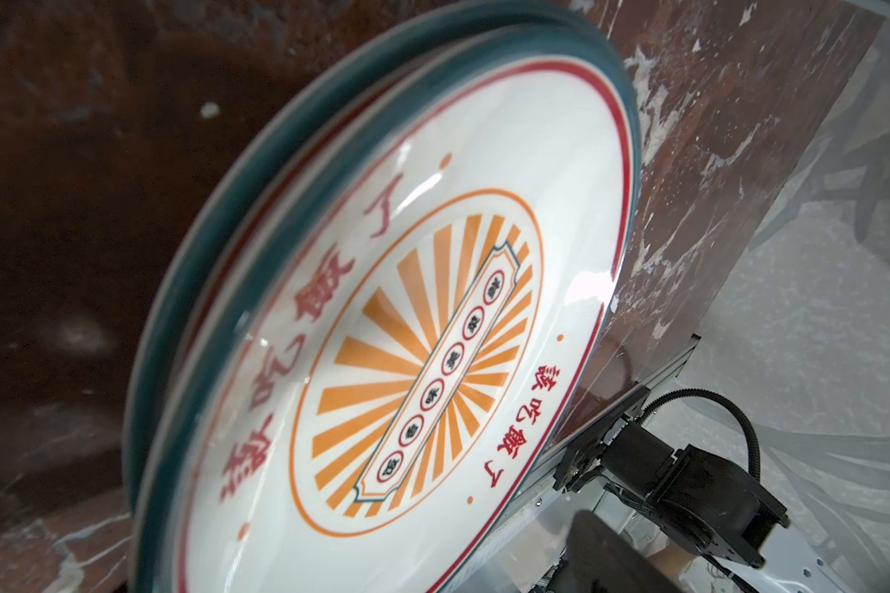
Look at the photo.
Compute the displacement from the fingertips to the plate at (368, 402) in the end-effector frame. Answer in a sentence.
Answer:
I can touch the plate at (368, 402) with my fingertips by moving 0.8 cm to the left, 1.9 cm up and 2.7 cm forward.
